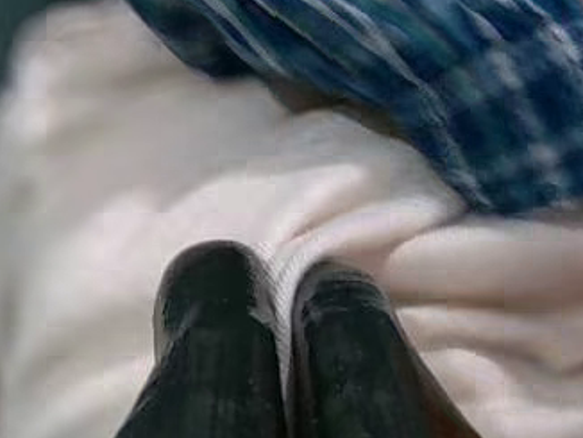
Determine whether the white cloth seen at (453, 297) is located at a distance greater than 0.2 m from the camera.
No.

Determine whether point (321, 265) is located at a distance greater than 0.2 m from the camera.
No.

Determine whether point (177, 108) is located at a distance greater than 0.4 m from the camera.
No.

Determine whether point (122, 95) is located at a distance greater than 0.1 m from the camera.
Yes.

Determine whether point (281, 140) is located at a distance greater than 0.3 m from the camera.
No.

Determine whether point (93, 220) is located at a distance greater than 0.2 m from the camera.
No.

